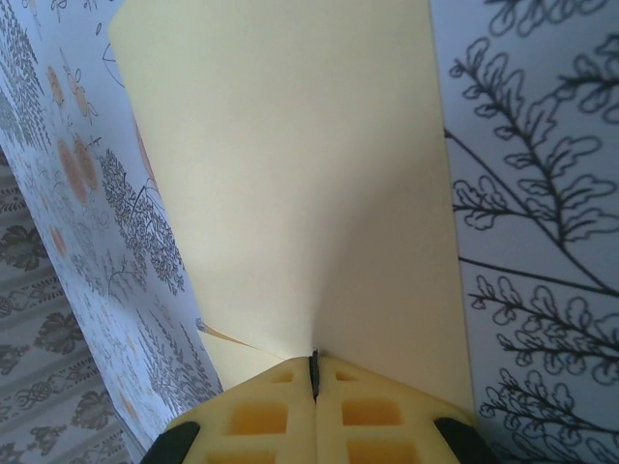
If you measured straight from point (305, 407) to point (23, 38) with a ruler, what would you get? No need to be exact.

The distance is about 245 millimeters.

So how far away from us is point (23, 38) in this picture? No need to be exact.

About 202 millimeters.

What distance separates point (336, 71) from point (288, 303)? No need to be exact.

I'd say 56 millimeters.

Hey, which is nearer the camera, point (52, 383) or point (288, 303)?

Should be point (288, 303).

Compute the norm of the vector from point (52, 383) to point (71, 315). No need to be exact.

It's about 103 millimeters.

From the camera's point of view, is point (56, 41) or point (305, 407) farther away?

Point (56, 41) is the farther one.

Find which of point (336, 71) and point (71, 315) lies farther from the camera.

Point (71, 315).

